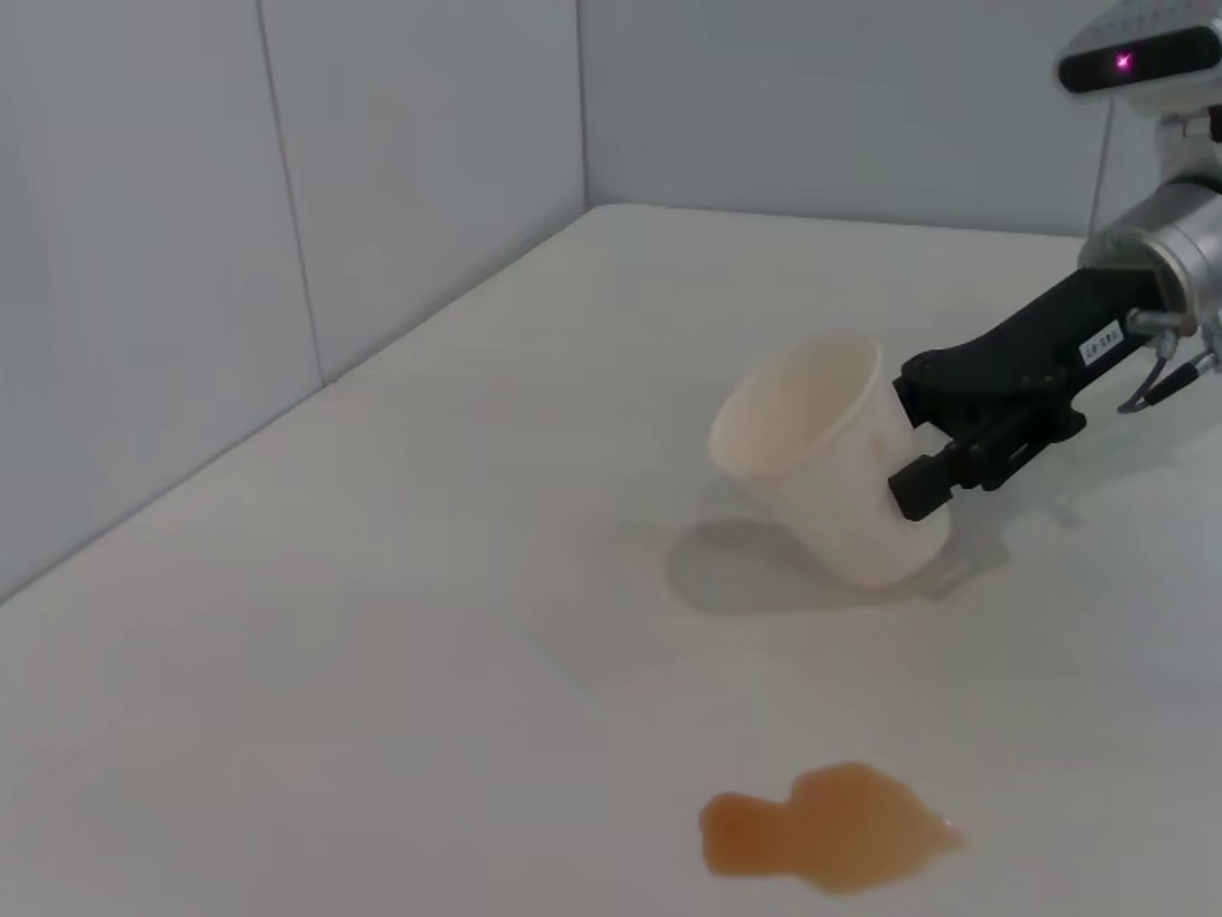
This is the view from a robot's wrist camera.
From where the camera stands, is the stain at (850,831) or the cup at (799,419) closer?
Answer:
The stain
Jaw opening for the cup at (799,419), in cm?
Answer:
6.4 cm
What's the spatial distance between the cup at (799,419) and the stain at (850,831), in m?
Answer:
0.168 m
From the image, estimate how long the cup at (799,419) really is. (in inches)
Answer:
4.0 in
